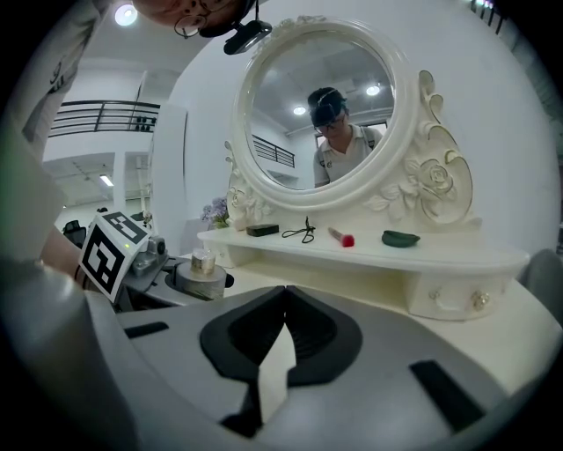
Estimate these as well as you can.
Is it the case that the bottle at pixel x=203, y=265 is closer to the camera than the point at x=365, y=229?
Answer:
Yes.
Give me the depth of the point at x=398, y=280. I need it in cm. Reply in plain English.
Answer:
The camera sees the point at x=398, y=280 at a depth of 19.2 cm.
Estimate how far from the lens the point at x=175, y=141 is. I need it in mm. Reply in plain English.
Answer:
In camera coordinates, the point at x=175, y=141 has a depth of 796 mm.
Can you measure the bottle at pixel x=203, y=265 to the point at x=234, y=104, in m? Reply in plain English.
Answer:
As the crow flies, the bottle at pixel x=203, y=265 to the point at x=234, y=104 is 0.561 m.
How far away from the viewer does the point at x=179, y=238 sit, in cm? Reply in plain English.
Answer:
From the viewpoint of this photo, the point at x=179, y=238 is 87.8 cm away.
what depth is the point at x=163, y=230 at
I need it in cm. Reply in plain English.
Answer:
The point at x=163, y=230 appears at a camera distance of 78.6 cm.
